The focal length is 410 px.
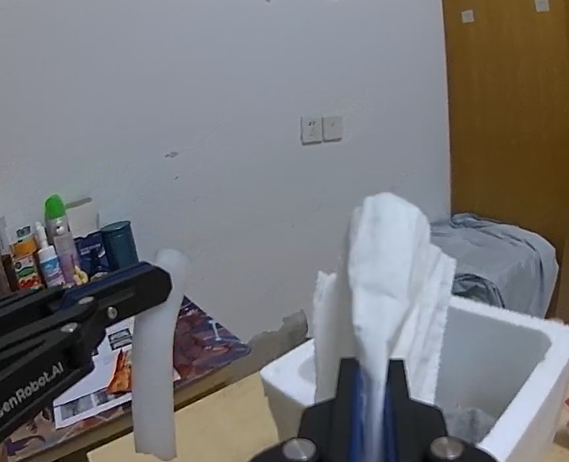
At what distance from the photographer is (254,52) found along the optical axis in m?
1.157

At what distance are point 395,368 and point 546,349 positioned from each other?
0.731ft

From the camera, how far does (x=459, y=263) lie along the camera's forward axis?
1.383 metres

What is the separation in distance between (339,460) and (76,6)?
1.161m

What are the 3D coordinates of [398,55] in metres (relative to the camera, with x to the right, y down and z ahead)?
(0.428, -0.724, 1.484)

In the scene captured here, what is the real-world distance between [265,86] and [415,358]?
3.892 feet

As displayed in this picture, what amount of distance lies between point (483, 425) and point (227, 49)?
3.756 ft

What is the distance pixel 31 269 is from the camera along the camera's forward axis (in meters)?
0.818

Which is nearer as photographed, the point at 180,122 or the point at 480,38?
the point at 180,122

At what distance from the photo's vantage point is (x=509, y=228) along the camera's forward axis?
1.546 m

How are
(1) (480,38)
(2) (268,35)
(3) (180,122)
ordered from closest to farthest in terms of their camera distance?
(3) (180,122)
(2) (268,35)
(1) (480,38)

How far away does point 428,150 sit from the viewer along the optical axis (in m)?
1.675

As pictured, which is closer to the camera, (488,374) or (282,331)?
(488,374)

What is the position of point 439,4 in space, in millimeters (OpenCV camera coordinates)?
(653, -1076, 1566)

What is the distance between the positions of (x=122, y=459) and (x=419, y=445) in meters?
0.458

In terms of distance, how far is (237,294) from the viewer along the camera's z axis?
1.261 meters

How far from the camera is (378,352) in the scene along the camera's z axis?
109 mm

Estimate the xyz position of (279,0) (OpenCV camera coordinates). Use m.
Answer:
(-0.051, -0.746, 1.163)

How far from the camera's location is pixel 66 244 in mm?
871

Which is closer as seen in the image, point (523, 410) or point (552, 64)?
point (523, 410)

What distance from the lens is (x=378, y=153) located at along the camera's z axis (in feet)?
4.949

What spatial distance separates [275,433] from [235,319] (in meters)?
0.865

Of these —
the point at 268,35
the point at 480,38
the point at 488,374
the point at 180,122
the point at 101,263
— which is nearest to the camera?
the point at 488,374
